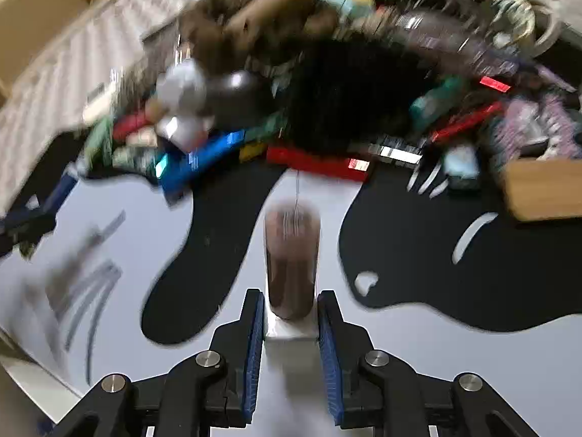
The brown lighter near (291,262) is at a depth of 10 cm.
